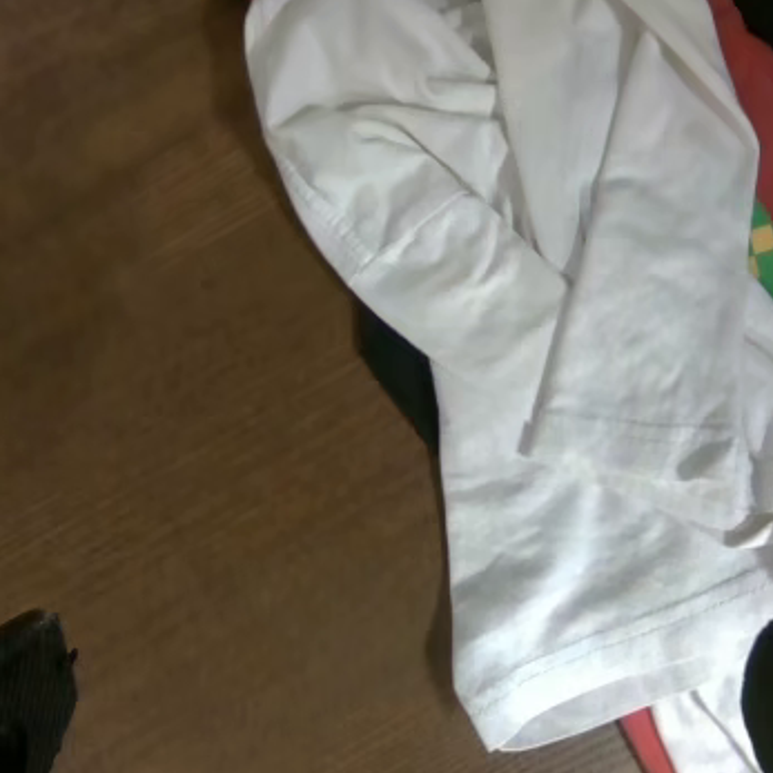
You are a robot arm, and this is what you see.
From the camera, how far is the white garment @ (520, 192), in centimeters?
roughly 27.3 cm

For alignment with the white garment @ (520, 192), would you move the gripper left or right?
right

